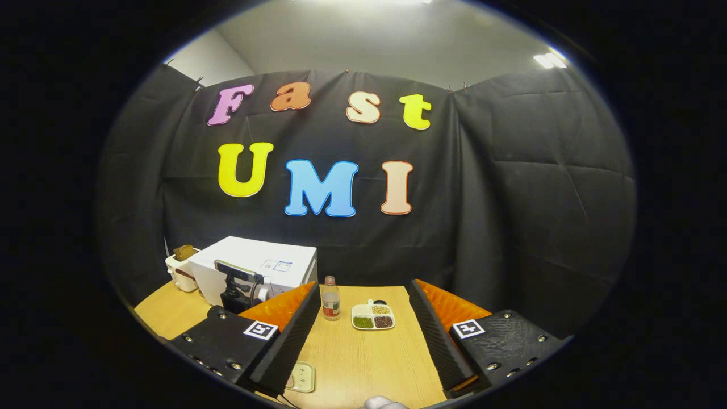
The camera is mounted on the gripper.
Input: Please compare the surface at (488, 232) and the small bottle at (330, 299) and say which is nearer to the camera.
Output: The small bottle at (330, 299), I think.
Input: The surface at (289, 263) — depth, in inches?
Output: Roughly 20 inches.
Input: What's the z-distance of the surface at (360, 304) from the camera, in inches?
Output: Roughly 25 inches.
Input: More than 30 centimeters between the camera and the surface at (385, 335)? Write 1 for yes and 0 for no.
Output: 1
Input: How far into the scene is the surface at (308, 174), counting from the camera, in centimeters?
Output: Estimated at 81 centimeters.
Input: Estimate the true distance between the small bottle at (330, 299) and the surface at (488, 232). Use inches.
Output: About 29 inches apart.
